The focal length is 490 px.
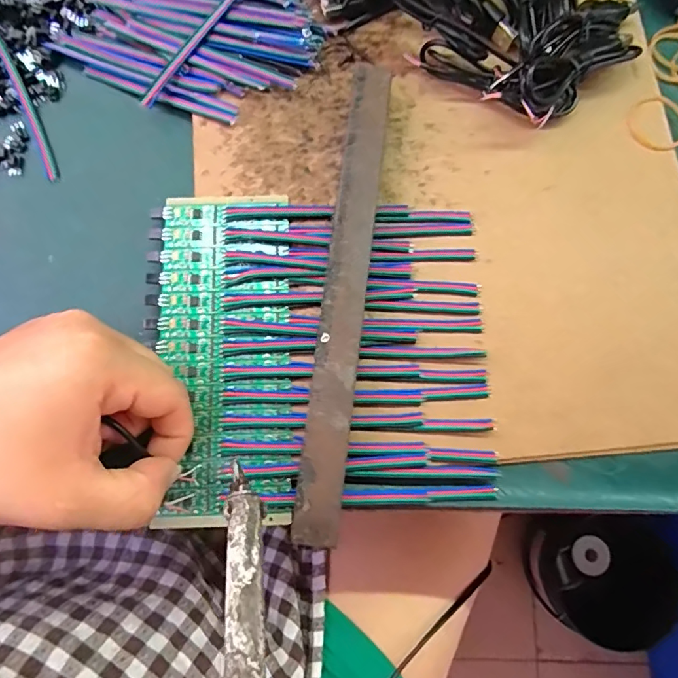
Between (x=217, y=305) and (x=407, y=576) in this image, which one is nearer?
(x=217, y=305)

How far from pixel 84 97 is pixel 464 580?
1.368 feet

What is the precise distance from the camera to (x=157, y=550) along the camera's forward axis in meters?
0.342

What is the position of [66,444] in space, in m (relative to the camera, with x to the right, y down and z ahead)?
(-0.096, 0.037, 0.171)

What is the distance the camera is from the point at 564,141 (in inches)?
10.45

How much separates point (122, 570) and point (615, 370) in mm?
331

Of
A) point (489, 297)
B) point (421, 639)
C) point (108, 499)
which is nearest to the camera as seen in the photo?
point (108, 499)

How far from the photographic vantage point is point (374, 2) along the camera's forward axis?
0.272 m

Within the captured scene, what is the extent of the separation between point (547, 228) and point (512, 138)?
55 mm

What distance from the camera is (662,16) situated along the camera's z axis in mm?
289

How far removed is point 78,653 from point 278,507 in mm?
158

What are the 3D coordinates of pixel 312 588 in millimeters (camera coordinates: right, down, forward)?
(-19, 181, 353)

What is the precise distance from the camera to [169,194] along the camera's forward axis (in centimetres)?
26.2

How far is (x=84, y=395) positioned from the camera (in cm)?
17.4

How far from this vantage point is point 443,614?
1.171 feet

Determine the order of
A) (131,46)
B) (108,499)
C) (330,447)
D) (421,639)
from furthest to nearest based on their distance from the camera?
1. (421,639)
2. (131,46)
3. (330,447)
4. (108,499)

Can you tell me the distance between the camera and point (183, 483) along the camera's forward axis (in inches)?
8.95

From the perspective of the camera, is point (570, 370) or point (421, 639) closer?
point (570, 370)

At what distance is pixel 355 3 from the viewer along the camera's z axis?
273 mm

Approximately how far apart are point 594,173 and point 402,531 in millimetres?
280

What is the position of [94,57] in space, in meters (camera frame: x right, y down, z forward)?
(-0.142, -0.163, 0.282)

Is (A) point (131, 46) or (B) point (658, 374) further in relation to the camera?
(A) point (131, 46)

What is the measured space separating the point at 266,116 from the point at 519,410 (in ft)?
0.677
